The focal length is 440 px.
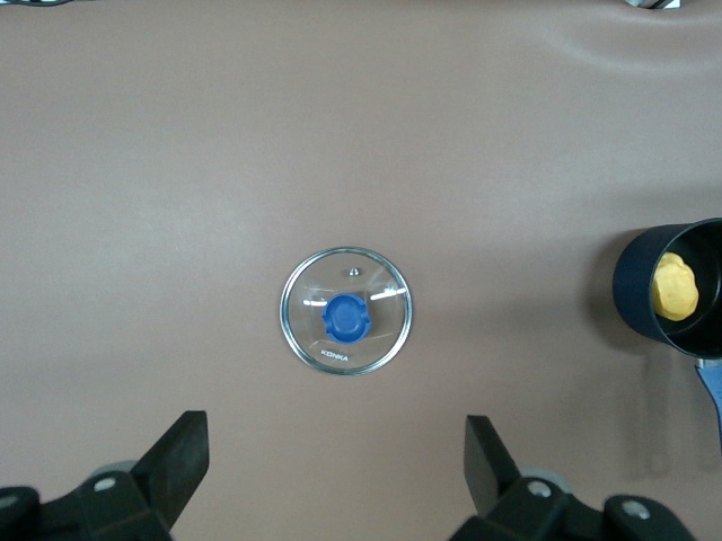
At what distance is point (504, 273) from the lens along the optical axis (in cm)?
58.9

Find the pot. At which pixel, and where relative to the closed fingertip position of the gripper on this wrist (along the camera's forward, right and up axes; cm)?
(643, 295), offset (36.1, 34.9, 3.7)

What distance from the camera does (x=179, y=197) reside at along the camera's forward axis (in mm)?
565

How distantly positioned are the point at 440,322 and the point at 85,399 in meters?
0.486

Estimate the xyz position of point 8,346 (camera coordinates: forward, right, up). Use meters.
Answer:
(0.569, -0.467, -0.094)

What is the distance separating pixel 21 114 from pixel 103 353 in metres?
0.321

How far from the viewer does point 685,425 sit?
614 millimetres

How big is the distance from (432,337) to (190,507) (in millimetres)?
406

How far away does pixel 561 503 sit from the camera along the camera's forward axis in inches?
3.97

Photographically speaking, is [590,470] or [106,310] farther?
[590,470]

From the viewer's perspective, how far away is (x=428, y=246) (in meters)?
0.582

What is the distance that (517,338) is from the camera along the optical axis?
1.955 feet

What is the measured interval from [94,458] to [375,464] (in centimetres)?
37.9

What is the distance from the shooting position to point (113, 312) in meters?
0.571

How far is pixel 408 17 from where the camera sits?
56.1 centimetres

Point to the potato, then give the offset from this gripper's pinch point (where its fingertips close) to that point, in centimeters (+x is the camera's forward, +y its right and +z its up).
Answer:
(676,285), offset (38.1, 40.3, 4.9)

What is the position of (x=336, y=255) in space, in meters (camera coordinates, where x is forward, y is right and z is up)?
(0.577, -0.037, 0.026)

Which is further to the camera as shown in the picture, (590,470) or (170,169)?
(590,470)

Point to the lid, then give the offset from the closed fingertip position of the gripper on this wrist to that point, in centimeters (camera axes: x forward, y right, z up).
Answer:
(346, 310), offset (36.4, -1.1, 2.0)
